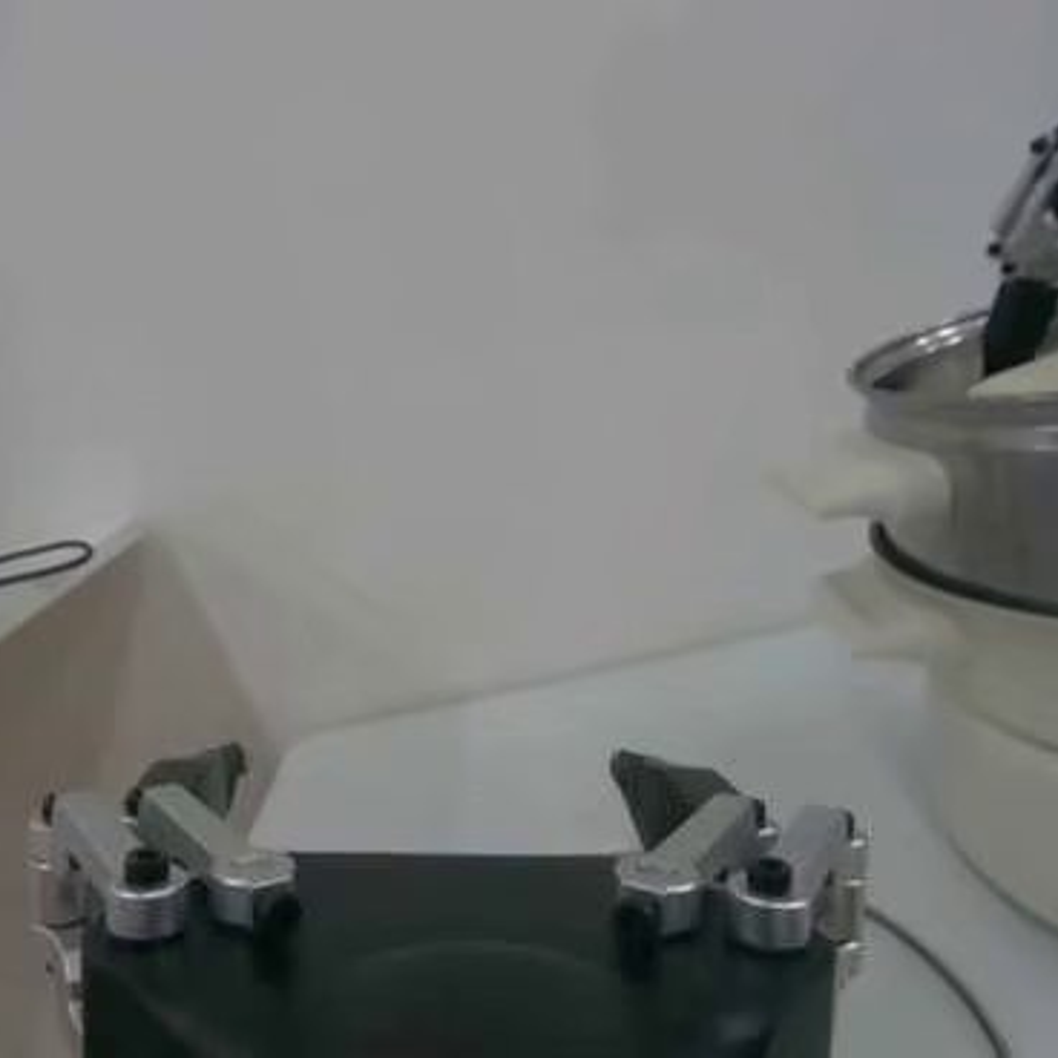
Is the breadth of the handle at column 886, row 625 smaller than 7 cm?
Yep.

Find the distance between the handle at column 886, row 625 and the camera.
37.6 cm.

